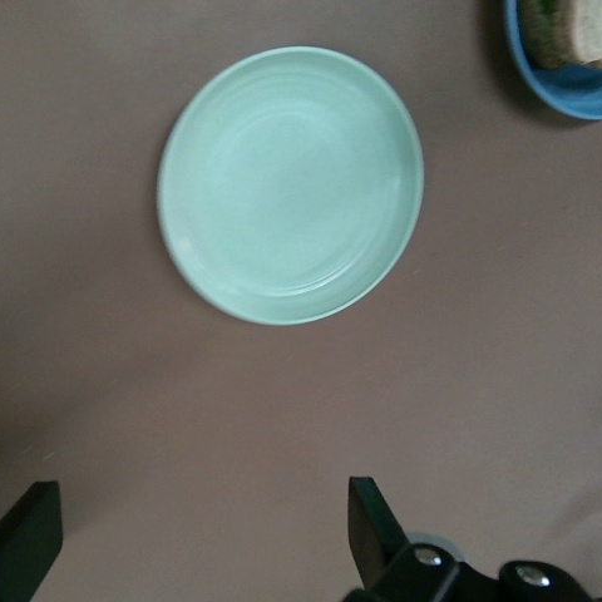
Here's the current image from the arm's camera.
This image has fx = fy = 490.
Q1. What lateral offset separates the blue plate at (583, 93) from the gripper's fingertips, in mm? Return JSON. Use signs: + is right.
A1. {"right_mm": 288}

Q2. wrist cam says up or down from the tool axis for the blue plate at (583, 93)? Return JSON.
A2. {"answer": "up"}

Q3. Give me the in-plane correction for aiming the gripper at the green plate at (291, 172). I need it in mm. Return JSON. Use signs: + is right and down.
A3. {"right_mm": 50, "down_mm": -145}

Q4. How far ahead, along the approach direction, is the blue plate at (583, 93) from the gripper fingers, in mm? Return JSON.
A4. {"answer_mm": 243}

